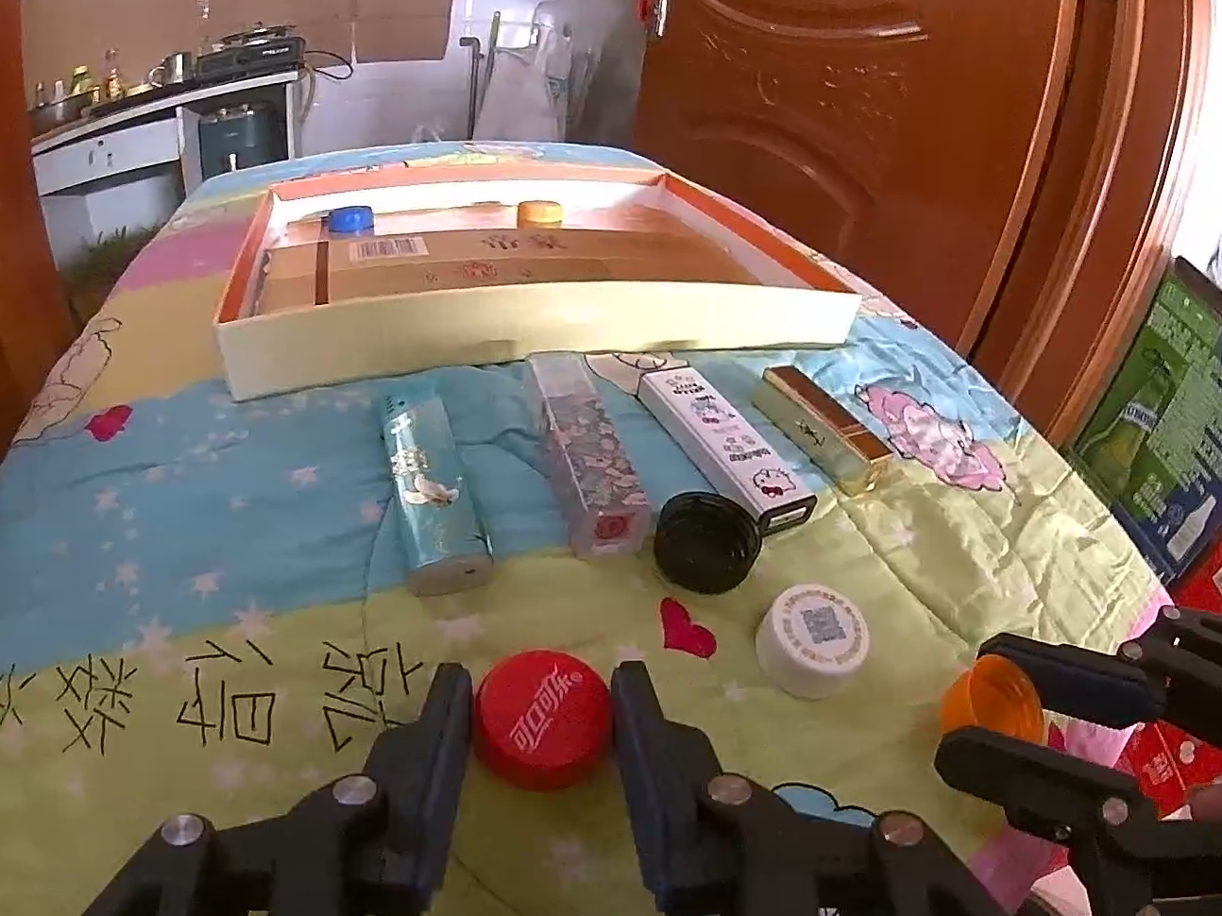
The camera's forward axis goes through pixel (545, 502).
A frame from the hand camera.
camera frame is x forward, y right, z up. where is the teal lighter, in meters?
0.158, -0.030, 0.010

